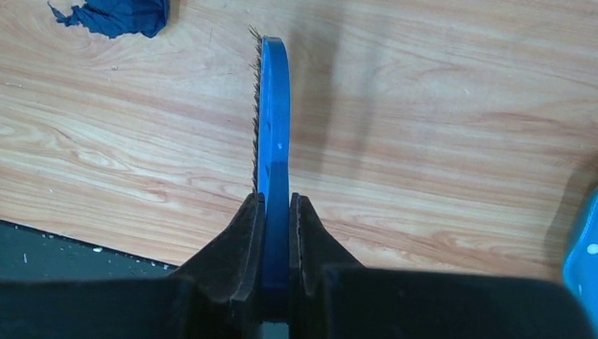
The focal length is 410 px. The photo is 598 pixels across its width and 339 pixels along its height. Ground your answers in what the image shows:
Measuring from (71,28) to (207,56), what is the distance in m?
0.099

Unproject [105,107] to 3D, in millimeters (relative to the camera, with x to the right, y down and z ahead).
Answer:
(-139, -45, 286)

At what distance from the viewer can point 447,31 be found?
0.803 ft

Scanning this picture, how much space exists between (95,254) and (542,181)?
1.084 feet

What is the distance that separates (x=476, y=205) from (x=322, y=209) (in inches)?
4.00

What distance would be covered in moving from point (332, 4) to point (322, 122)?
0.240 ft

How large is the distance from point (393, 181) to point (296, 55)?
0.344 ft

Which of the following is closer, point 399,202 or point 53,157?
point 399,202

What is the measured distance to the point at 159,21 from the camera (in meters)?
0.251

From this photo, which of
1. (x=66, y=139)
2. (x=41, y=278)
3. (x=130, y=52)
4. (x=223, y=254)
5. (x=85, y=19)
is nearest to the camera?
(x=223, y=254)

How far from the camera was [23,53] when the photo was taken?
0.280 m

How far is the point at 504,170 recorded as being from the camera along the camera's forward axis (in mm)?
268

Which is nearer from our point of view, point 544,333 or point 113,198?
point 544,333

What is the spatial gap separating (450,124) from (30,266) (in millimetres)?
350

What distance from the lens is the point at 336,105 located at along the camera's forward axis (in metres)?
0.266

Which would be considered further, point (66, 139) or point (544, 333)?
point (66, 139)

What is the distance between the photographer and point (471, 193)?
275mm

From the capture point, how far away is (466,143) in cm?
26.5

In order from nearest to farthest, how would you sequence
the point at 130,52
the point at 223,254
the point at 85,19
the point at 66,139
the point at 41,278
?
the point at 223,254, the point at 85,19, the point at 130,52, the point at 66,139, the point at 41,278

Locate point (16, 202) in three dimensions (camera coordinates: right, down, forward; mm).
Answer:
(-230, 27, 322)

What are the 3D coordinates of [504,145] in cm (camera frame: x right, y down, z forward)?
(12.7, -1.5, 26.3)

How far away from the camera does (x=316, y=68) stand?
0.261 metres

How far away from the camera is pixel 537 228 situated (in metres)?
0.278
